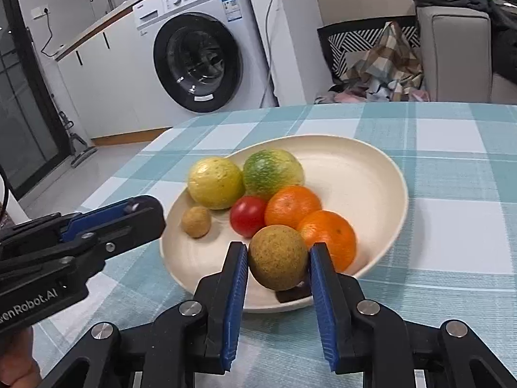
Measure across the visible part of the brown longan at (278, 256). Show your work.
Actual size ≈ 2.9 cm
Edge pixels: (278, 225), (278, 292)
Apparent size = 292 − 225 = 67 px
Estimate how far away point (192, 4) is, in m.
1.085
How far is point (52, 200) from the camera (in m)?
1.635
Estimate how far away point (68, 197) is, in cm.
158.5
